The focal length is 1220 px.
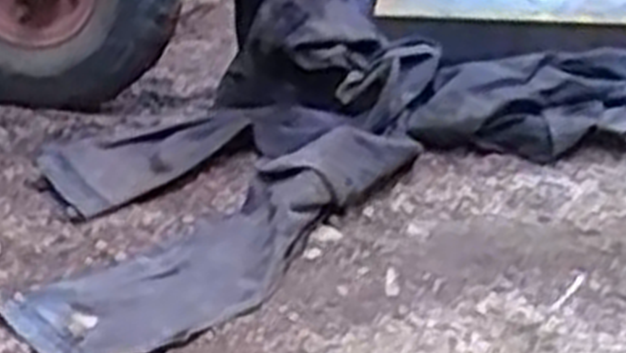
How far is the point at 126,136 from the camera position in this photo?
38.20 inches

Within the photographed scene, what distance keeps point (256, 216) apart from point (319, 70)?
0.161 meters

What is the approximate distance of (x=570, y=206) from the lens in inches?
32.89

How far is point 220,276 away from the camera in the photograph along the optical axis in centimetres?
78.5

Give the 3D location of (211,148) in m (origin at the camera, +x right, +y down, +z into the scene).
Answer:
(-0.078, -0.022, 0.935)

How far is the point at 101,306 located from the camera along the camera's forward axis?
0.752m

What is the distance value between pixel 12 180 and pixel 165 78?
0.707ft

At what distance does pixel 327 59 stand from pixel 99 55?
0.636 ft

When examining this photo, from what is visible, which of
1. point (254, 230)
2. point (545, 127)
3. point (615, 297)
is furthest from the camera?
point (545, 127)

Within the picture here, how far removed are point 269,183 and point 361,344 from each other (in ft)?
0.565

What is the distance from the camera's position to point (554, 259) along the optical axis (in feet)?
2.556

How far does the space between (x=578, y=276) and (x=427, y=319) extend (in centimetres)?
10.4

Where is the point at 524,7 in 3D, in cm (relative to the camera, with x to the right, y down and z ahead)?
(18.2, -14.5, 104.6)

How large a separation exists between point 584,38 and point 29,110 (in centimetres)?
46.1

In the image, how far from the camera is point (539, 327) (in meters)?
0.701

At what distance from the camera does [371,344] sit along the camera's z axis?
695 mm

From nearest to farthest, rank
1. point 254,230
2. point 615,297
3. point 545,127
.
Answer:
point 615,297, point 254,230, point 545,127

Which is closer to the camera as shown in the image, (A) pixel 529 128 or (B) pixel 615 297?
(B) pixel 615 297

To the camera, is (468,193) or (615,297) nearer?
(615,297)

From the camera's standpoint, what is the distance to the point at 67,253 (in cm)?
82.4

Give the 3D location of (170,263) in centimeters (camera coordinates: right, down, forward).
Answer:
(-9.4, 5.7, 80.5)

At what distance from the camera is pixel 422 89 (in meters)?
0.966

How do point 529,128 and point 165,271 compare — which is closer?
point 165,271
